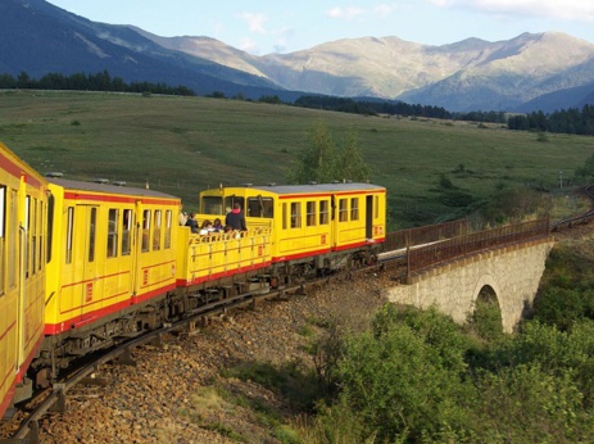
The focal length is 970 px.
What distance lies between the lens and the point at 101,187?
587 inches

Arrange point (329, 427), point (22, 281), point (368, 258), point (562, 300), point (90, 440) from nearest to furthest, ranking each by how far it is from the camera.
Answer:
point (22, 281)
point (90, 440)
point (329, 427)
point (368, 258)
point (562, 300)

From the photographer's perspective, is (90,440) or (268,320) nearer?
(90,440)

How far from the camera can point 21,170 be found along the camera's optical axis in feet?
29.5

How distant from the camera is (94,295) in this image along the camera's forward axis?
46.8 ft

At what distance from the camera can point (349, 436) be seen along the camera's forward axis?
1257 cm

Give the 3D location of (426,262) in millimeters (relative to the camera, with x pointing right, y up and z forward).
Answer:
(4246, -1324, 31753)

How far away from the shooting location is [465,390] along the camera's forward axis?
16728 millimetres

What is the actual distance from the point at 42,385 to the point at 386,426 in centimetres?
524

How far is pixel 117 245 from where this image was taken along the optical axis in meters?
15.4

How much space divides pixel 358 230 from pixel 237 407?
17.7 meters

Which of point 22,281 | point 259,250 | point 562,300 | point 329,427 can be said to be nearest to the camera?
point 22,281

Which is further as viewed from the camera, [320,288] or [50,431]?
[320,288]

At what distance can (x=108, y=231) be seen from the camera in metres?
14.8

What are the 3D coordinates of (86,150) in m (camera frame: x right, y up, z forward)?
(-17.10, 5.79, 78.94)

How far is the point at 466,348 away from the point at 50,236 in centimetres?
1467

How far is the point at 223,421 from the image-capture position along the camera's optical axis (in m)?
13.0

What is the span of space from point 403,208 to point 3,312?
59.5 metres

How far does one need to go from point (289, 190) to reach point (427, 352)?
9120 millimetres

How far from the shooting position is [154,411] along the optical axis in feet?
41.3

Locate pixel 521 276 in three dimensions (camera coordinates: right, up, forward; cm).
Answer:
(938, -228, 4043)

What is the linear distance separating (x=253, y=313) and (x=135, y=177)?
154 ft
